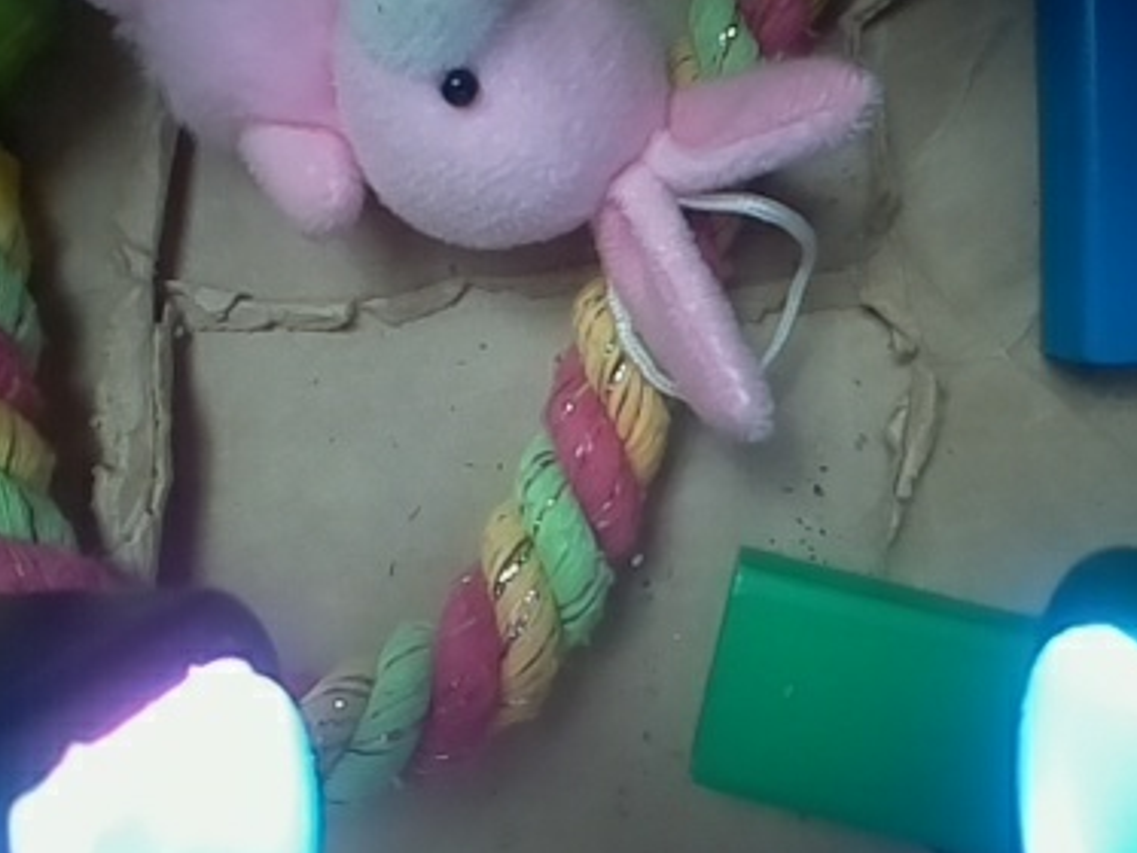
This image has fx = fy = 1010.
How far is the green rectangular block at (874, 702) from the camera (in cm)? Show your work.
Physical size ≈ 3.5 cm
Opposite edges: (845, 826), (902, 586)
Size in the image = √((902 − 845)² + (826 − 586)²) = 247 px
Depth = focal length × physical size / size in the image = 1010 × 3.5 / 247 = 14.3 cm
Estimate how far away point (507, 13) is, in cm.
11.7
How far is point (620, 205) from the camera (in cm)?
13.1
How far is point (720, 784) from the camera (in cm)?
14.1
